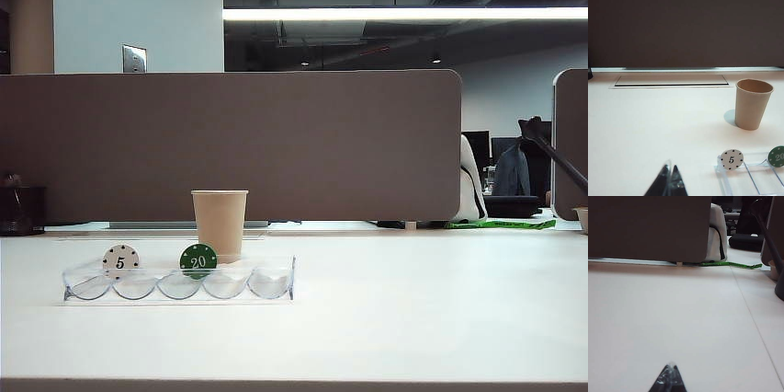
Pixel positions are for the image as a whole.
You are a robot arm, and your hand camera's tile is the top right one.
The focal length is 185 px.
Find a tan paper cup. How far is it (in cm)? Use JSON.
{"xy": [752, 104], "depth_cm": 36.2}
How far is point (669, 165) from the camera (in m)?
0.307
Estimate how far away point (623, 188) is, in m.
0.268
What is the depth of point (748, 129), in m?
0.396
